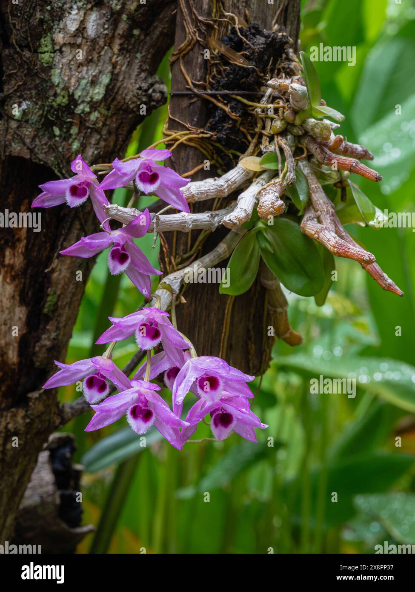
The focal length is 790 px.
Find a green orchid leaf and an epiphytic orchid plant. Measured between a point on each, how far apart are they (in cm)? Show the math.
Green orchid leaf: pixel (294, 258), depth ≈ 57.1 cm
Epiphytic orchid plant: pixel (254, 241), depth ≈ 57.2 cm
Offset in the image plane ≈ 3.2 cm
Depth offset = 57.2 − 57.1 = 0.1 cm
Straight-line distance = √(offset in the image plane² + depth offset²) = √(3.2² + 0.1²) = 3.2 cm
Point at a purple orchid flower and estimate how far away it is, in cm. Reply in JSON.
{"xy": [139, 412], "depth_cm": 51.5}
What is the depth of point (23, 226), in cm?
64.0
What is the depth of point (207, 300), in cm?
62.9
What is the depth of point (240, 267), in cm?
56.3
